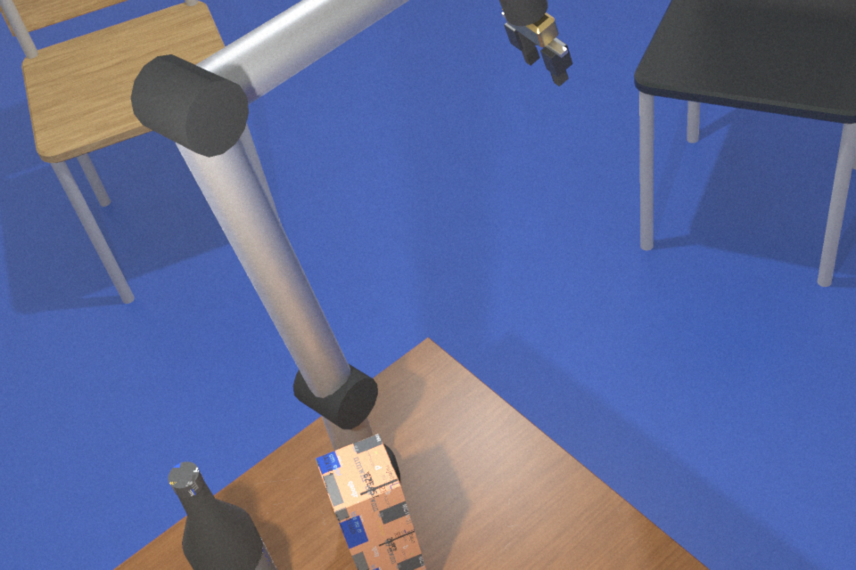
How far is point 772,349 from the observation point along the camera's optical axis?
215.7cm

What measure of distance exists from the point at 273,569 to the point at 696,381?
119.4 centimetres

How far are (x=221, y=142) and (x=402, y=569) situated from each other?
1.787ft

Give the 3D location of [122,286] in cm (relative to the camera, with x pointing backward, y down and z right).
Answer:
(-248.1, 0.3, -70.2)

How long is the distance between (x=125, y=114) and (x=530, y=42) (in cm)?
122.9

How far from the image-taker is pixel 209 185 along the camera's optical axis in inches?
36.44

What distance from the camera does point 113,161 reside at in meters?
2.903

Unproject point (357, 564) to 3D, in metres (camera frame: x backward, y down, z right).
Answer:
(-1.145, 0.297, -0.075)

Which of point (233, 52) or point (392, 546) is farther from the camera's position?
point (392, 546)

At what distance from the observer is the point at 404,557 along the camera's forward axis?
3.839ft

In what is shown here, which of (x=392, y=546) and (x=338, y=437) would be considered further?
(x=338, y=437)

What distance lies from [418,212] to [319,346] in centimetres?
149.1

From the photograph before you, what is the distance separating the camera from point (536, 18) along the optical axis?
118.1 cm

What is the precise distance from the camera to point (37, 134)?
2240 millimetres

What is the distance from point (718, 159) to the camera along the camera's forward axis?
2558 mm

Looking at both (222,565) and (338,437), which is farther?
(338,437)

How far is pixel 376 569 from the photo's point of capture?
116.6 centimetres
